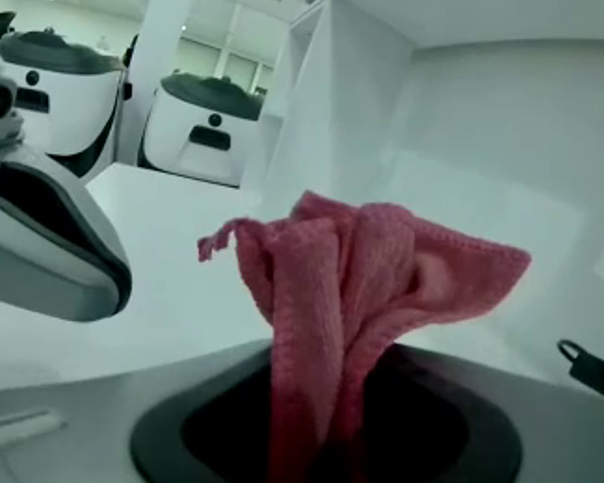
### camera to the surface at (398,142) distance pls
21.9 inches

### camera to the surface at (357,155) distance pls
22.2 inches

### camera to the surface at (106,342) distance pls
9.7 inches

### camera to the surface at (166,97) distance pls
37.1 inches

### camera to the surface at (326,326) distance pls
3.7 inches

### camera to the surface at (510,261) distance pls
4.1 inches

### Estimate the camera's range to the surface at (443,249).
4.1 inches

